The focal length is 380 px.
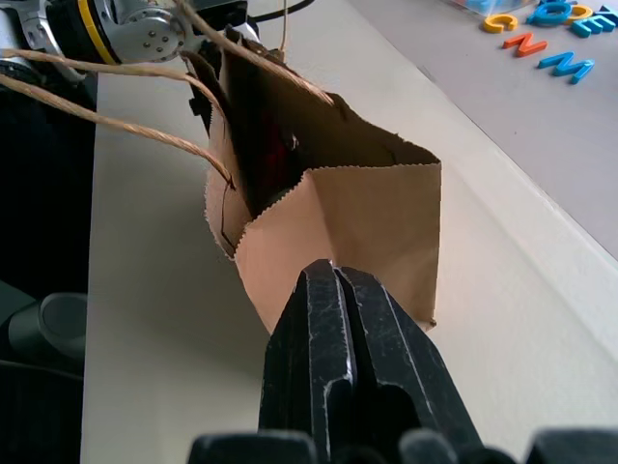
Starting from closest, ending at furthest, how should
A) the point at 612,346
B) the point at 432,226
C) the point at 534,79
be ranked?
the point at 432,226, the point at 612,346, the point at 534,79

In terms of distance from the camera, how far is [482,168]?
1.087 feet

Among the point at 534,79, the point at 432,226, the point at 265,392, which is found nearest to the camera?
the point at 265,392

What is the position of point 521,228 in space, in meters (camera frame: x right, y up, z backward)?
(0.167, 0.003, -0.289)

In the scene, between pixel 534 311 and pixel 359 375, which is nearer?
pixel 359 375

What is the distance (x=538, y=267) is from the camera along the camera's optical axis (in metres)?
0.27

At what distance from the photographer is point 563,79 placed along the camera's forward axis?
0.40 metres

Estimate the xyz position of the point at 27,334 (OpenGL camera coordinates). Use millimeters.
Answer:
(-307, -113, -411)

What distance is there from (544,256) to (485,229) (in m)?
0.04

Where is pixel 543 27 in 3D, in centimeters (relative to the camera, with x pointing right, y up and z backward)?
(30.1, 25.9, -47.2)

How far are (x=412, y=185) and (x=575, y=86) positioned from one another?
366 millimetres

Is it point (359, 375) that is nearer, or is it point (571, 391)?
point (359, 375)

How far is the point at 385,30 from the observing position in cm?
48.8

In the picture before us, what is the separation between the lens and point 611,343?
0.766ft

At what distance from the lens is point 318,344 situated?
62 millimetres

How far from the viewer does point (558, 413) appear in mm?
212

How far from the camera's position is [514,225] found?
0.956 feet

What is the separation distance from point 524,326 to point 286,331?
0.23 meters

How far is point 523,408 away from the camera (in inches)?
8.42

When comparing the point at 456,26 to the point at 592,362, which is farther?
the point at 456,26

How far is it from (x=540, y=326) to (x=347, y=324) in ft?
0.75

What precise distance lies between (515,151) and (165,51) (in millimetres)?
320

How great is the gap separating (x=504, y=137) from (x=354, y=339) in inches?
14.10
